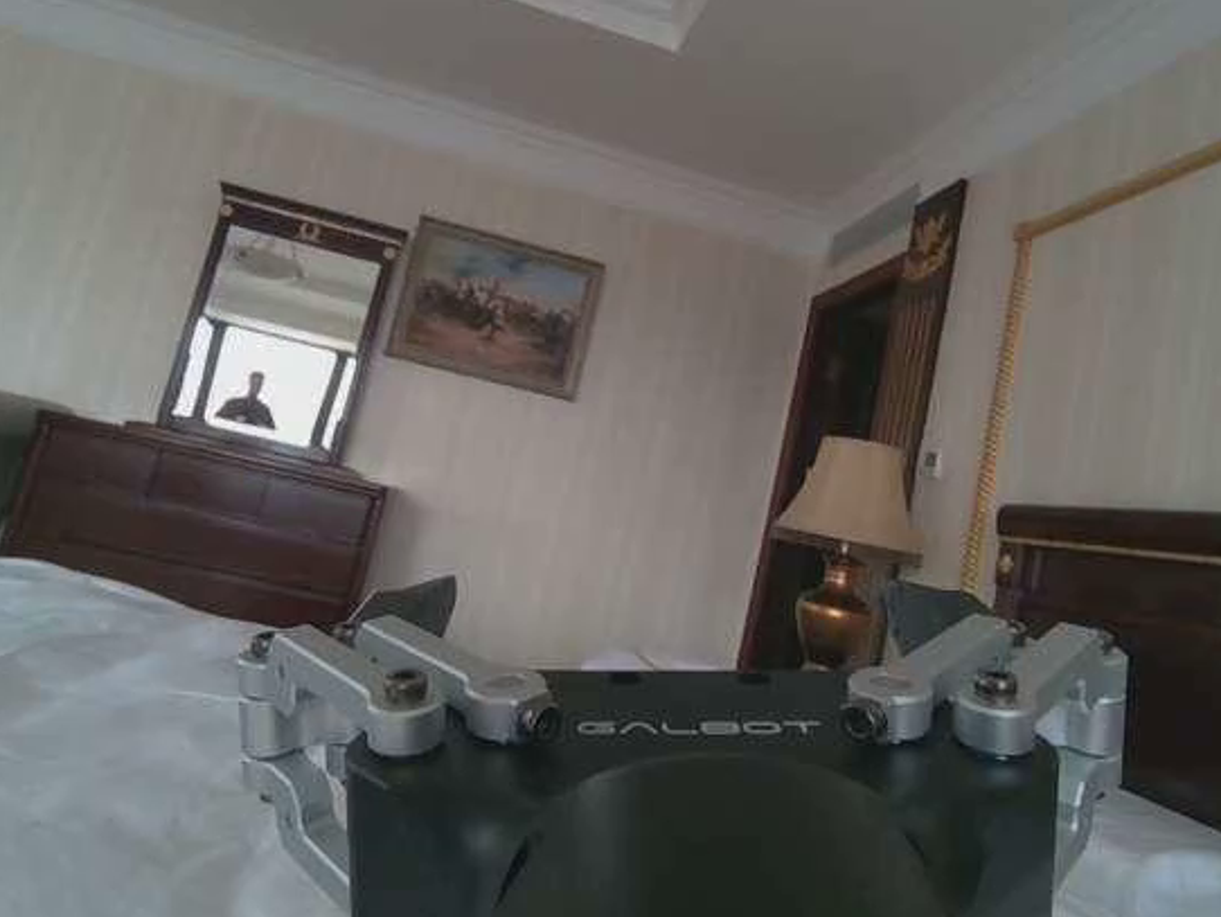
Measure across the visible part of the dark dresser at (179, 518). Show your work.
Real size ≈ 112.3 cm
Edge pixels: (24, 484), (367, 560)
Size in pixels = √((367 − 24)² + (560 − 484)²) = 351 px
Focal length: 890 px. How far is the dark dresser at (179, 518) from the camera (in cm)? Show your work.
Depth = focal length × real size ÷ size in pixels = 890 × 112.3 ÷ 351 = 284.7 cm
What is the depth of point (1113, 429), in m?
1.94
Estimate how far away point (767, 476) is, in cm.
387.5
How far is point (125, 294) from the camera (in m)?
3.41
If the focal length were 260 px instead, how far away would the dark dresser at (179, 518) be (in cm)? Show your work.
Depth = focal length × real size ÷ size in pixels = 260 × 112.3 ÷ 351 = 83.2 cm
